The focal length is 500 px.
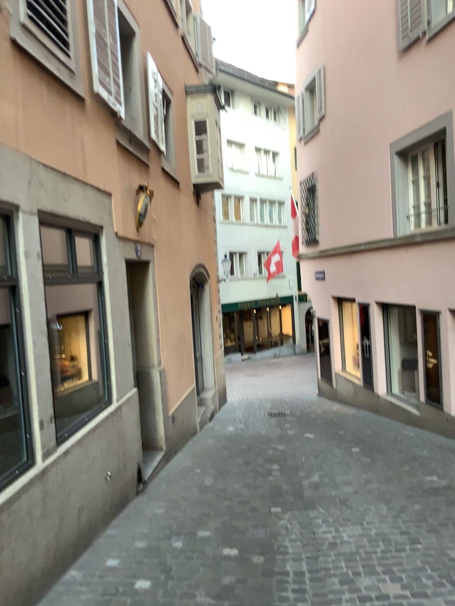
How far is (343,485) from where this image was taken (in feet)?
16.1

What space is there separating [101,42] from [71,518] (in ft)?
13.8

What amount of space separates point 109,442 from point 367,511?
230 centimetres

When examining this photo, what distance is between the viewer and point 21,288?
10.5ft

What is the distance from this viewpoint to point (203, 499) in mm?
4734

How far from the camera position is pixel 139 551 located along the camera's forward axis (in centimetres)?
372

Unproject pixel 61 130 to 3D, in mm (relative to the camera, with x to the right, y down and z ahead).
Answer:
(-1276, -1310, 3848)

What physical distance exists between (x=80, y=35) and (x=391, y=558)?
187 inches

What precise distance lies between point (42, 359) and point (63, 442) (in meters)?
0.64

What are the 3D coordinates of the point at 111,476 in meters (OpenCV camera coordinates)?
(-1.03, 1.54, 4.44)

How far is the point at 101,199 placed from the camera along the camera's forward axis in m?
4.65

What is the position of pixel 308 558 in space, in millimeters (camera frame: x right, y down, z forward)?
(555, 1797, 3508)

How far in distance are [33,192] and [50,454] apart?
1750mm

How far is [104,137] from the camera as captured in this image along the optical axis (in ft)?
15.6

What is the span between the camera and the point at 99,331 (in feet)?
15.1

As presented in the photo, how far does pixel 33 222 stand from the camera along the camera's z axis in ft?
10.8

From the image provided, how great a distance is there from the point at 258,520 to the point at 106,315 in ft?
7.44

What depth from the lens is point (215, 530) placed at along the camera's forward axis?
160 inches
